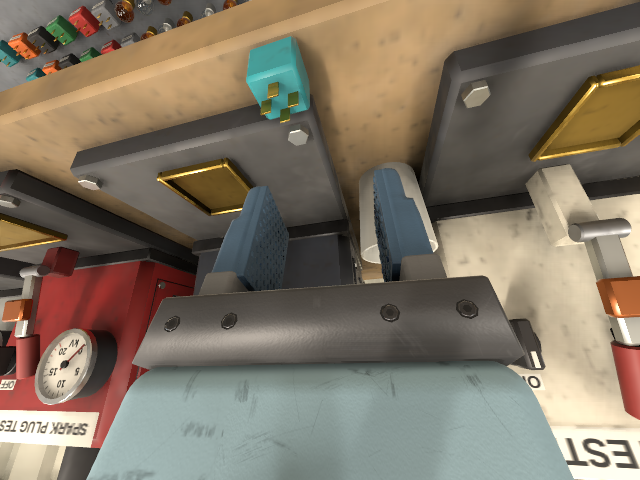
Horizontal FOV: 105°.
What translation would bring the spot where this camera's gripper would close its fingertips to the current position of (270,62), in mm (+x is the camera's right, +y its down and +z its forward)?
(-29, -74, -3)

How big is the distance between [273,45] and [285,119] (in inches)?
1.46

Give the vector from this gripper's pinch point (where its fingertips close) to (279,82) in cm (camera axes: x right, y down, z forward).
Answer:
(-2.4, -6.5, -0.1)

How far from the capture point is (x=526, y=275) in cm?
21.6

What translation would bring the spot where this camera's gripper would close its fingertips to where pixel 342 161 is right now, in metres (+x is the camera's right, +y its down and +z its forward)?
(0.018, -0.055, 0.097)

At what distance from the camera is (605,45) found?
0.12 meters

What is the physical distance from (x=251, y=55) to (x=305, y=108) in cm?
3.9

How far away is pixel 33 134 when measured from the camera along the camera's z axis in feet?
0.61

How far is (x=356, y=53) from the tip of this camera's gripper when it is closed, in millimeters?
93

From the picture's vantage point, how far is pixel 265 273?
0.10 meters

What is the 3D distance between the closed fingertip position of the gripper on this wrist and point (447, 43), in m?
0.12

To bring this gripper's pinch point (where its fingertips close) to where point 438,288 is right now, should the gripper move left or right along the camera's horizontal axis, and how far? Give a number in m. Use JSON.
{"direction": "right", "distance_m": 0.027}

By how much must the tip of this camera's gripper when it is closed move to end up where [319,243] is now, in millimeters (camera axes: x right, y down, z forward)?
(-4, 22, 146)

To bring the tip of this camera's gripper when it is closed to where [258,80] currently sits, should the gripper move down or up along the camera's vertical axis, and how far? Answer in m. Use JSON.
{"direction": "up", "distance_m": 0.066}

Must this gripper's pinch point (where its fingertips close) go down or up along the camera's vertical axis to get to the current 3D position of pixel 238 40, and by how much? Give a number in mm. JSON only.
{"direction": "up", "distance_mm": 93}

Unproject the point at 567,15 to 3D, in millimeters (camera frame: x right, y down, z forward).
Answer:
(130, -118, 129)

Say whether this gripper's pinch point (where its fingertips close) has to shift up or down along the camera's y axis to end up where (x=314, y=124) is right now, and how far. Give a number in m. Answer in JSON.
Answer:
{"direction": "up", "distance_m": 0.058}

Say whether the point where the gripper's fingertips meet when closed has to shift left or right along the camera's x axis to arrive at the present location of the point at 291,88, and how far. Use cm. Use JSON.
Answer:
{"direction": "left", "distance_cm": 1.8}

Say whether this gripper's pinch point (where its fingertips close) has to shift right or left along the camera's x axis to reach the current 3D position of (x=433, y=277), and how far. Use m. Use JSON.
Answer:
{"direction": "right", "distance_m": 0.029}

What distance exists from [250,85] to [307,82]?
0.04 m
